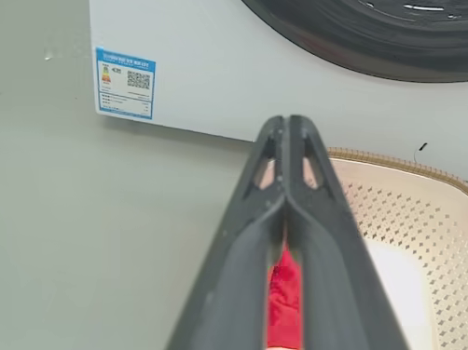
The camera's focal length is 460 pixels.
how far apart the laundry basket at (425, 217) and the small label at (122, 70)
[meters]
Answer: 0.411 m
need width of the small label
[meters]
Answer: 0.071 m
Let me know the depth of the small label. [meters]
Answer: 0.543 m
